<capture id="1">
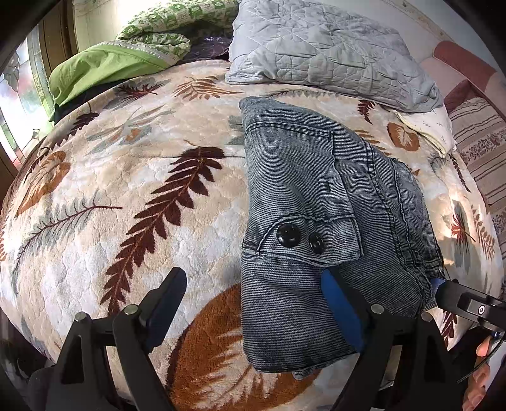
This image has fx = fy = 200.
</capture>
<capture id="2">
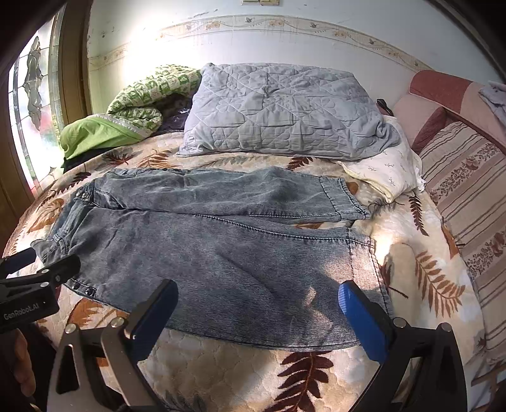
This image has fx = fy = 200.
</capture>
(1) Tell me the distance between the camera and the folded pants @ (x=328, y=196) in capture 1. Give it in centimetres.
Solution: about 13.6 centimeters
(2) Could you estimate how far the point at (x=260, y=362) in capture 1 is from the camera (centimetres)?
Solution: about 8.1 centimeters
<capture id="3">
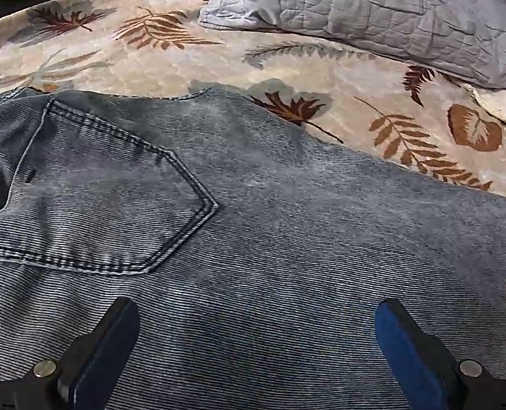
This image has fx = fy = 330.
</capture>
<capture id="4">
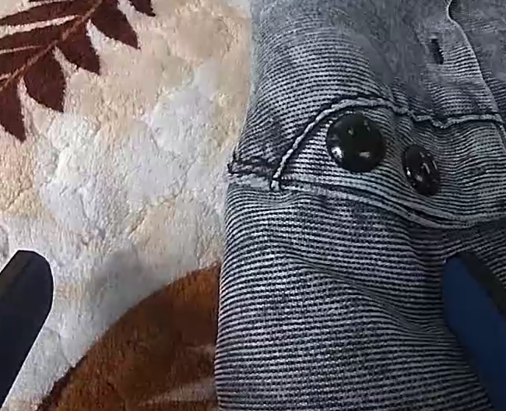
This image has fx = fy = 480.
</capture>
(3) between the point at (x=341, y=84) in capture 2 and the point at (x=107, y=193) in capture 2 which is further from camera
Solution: the point at (x=341, y=84) in capture 2
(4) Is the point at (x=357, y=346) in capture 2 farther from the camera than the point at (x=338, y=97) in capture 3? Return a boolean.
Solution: false
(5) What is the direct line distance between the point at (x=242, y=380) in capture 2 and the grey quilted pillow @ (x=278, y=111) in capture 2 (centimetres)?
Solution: about 55.9 centimeters
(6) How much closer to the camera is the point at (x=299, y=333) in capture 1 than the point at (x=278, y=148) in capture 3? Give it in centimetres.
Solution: 16.7 centimeters
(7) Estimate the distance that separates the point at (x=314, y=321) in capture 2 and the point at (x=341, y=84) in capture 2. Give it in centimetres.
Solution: about 66.7 centimeters
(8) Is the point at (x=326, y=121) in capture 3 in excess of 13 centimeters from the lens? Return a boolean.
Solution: true
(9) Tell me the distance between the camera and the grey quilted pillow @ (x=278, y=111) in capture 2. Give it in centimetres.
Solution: about 45.9 centimeters
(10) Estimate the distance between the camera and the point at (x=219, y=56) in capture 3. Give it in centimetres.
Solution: about 37.2 centimeters
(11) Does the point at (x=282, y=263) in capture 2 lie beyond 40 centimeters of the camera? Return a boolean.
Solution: false
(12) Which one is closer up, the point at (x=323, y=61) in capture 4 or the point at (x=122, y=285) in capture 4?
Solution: the point at (x=323, y=61) in capture 4
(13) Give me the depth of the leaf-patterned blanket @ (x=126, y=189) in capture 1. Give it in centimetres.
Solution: about 18.2 centimeters
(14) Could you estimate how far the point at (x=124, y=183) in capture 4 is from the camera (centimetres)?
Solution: about 15.0 centimeters
